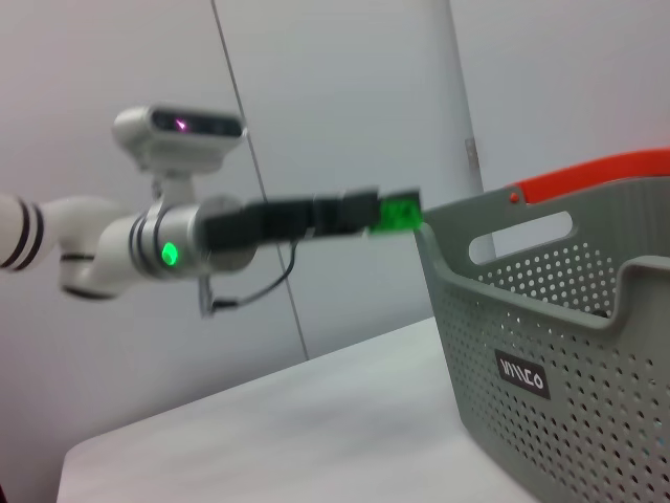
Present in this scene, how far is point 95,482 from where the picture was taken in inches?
25.95

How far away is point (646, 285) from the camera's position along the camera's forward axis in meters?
0.282

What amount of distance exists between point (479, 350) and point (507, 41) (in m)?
0.445

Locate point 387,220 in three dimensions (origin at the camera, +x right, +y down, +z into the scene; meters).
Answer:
(0.036, -0.025, 0.484)

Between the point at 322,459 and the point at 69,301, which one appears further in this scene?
the point at 69,301

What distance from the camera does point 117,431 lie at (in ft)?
2.571

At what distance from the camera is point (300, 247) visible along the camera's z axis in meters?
0.870

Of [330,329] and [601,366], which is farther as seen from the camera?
[330,329]

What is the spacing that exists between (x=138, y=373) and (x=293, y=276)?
0.237 m

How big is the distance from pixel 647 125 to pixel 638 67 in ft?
0.177

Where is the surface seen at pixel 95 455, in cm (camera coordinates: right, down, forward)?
(-27.8, 22.9, 72.5)

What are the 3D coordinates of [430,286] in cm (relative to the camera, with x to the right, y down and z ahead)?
(7.5, 2.8, 52.8)

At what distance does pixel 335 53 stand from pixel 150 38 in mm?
232

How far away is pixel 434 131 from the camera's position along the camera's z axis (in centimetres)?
88.7

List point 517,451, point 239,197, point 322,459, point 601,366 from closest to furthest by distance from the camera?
point 601,366 → point 517,451 → point 322,459 → point 239,197

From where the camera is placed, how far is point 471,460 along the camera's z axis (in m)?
0.531

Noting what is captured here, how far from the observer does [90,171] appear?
0.780 metres

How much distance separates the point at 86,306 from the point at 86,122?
22.5cm

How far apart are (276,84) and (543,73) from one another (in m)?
0.328

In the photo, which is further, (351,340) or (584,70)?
(351,340)

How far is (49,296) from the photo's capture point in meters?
0.780

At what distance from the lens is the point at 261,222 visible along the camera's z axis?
0.456m

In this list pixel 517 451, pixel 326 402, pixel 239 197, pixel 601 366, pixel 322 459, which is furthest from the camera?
pixel 239 197
